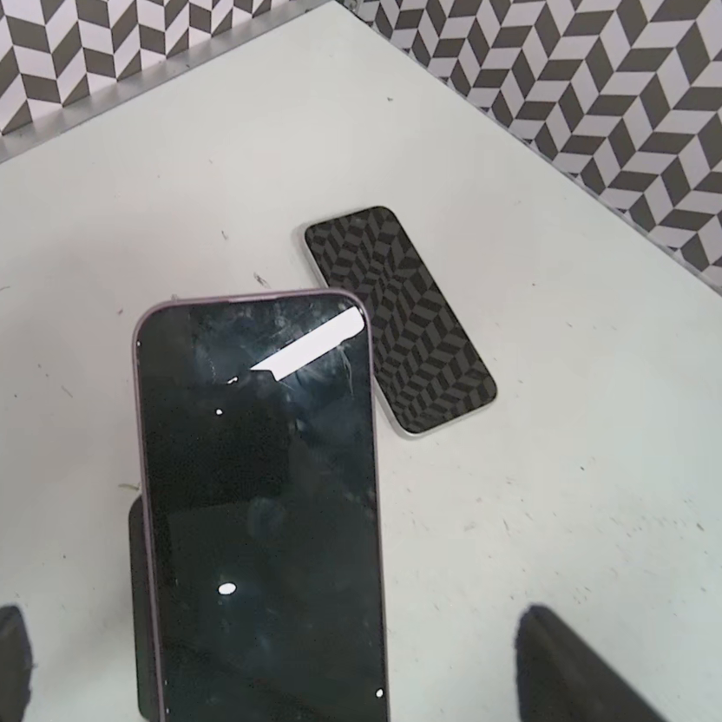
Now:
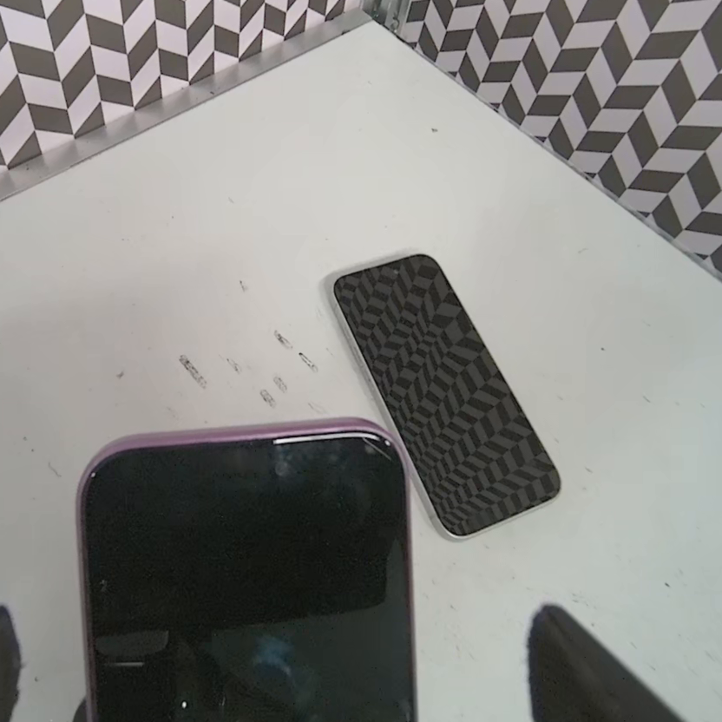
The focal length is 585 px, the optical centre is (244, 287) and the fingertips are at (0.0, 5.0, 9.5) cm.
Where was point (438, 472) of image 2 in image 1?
[394, 387]
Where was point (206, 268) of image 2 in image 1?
[191, 220]
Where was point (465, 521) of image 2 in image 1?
[419, 423]
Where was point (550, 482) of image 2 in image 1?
[486, 390]
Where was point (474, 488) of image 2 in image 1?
[426, 396]
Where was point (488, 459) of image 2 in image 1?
[436, 370]
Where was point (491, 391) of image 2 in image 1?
[427, 305]
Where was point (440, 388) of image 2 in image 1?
[390, 309]
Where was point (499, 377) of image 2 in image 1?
[433, 290]
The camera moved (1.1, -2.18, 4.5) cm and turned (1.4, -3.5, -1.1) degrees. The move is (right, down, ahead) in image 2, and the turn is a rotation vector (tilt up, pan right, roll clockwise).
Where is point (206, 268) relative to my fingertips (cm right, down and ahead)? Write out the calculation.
Match in image 1: (191, 220)
Lens distortion: small, but non-square pixels can throw off triangulation
Estimated depth ≈ 35.7 cm
Right of the camera = (x - centre x) * depth / focal length = (206 - 244) * 35.7 / 585 = -2.3 cm
Down from the camera = (y - centre y) * depth / focal length = (268 - 287) * 35.7 / 585 = -1.2 cm
From the fingertips = (right, down, depth) - fingertips = (-2.3, -1.2, 35.7) - (0.0, 5.0, 9.5) = (-2.3, -6.2, 26.2) cm
Is that point where the fingertips would close? no
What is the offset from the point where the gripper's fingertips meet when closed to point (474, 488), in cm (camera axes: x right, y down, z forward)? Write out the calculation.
Match in image 1: (426, 396)
Lens distortion: small, but non-square pixels can throw off triangulation
Estimated depth ≈ 29.1 cm
Right of the camera ≈ 11.3 cm
Down from the camera ≈ 9.3 cm
From the fingertips = (right, down, depth) - fingertips = (11.3, 9.3, 29.1) - (0.0, 5.0, 9.5) = (11.3, 4.3, 19.6) cm
Is that point where the fingertips would close? no
